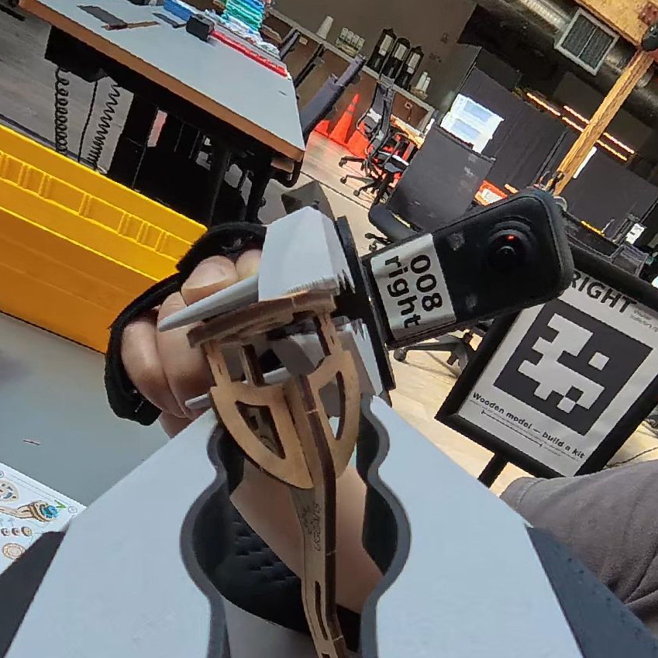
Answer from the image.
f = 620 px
Depth of the point at (5,198) from the viewer? I need it in cm. Answer in JSON. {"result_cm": 74.1}
Which one is more distant from the lens: the point at (620,356) or the point at (130,180)? Answer in JSON. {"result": "point at (130,180)"}
Say how far the point at (267,375) is from the point at (605,271). I need it in cm. Answer in JSON. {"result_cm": 81.5}
How far away from the viewer does the point at (267,375) sit? I need it in cm. Answer in JSON. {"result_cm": 13.0}
